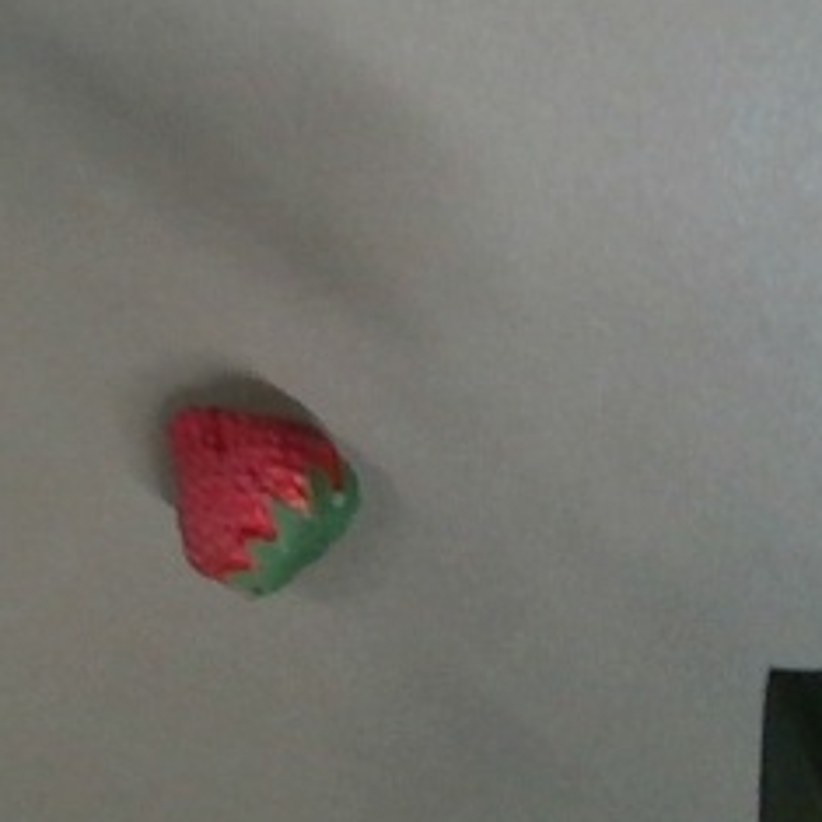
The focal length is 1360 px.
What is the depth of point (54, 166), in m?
0.243
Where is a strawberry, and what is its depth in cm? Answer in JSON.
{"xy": [267, 487], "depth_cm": 23.4}
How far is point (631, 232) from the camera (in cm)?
24.9
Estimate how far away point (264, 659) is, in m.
0.267
